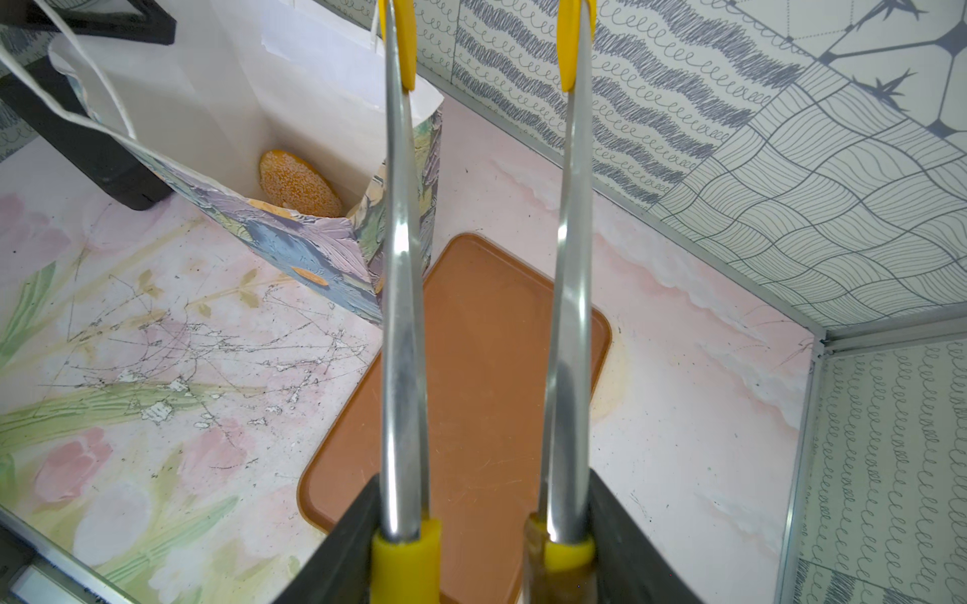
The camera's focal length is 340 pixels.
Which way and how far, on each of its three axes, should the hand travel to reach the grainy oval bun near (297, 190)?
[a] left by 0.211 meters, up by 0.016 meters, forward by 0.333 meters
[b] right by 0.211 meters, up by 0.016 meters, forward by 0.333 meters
[a] left by 0.211 meters, up by 0.016 meters, forward by 0.333 meters
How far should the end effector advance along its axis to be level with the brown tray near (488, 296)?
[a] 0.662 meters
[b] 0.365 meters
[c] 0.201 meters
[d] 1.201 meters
[b] 0.365 meters
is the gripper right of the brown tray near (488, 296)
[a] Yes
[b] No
[b] No
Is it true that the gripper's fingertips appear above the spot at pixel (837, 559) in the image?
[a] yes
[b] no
[a] yes
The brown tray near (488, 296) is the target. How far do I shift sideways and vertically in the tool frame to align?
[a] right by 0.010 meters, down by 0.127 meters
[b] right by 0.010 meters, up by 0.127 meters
[a] right by 0.010 meters, down by 0.127 meters
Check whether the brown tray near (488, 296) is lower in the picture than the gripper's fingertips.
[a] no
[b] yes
[a] no
